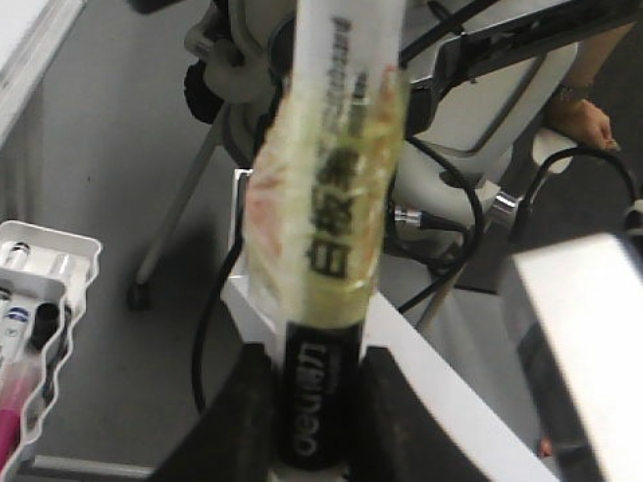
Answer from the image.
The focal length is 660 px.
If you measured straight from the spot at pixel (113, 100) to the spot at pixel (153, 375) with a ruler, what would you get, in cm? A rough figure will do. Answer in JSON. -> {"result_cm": 80}
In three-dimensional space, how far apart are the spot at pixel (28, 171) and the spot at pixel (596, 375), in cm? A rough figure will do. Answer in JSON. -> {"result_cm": 52}
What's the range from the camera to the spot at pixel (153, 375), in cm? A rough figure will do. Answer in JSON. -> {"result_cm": 122}
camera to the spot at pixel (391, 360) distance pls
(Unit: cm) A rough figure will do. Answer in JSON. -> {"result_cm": 11}
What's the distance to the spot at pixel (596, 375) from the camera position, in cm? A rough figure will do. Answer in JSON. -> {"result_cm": 17}
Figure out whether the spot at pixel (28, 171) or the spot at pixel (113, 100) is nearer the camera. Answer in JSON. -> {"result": "spot at pixel (28, 171)"}
